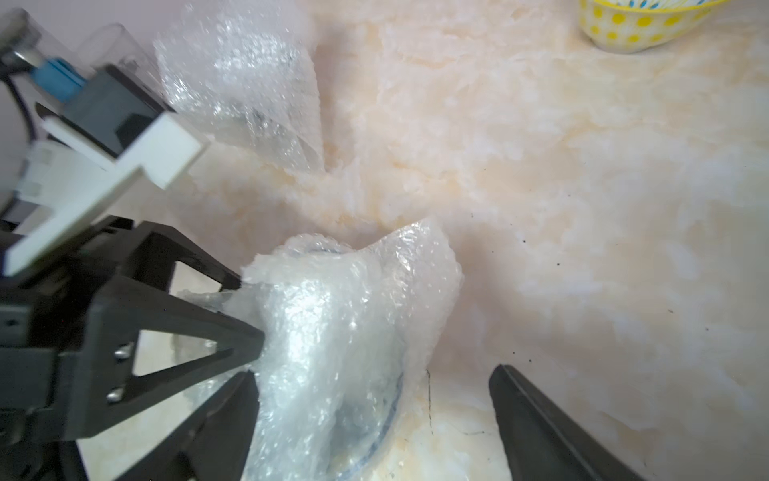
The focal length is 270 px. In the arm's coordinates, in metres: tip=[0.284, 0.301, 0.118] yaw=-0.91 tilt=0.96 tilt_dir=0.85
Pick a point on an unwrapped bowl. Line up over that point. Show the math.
Unwrapped bowl: pixel (632, 25)
Where the gripper would land: (416, 384)
Offset right in the image: about 0.189 m
Offset up in the image: about 0.235 m
Image right, in the arm's axes = (cos(yaw), sin(yaw)) = (cos(-0.91), sin(-0.91)) = (0.614, -0.790)
Image up, in the arm's axes = (-sin(yaw), cos(yaw)) = (0.790, 0.614)
Move = offset right * image right + offset up * image up = 0.189 * (0.614, -0.790) + 0.235 * (0.790, 0.614) = (0.302, -0.005) m
New position = tip + move = (0.284, 0.301) + (0.302, -0.005) = (0.586, 0.296) m
Length of the move = sqrt(0.302^2 + (-0.005)^2) = 0.302 m
Lined up already (within 0.02 m)? 0.302 >= 0.02, so no
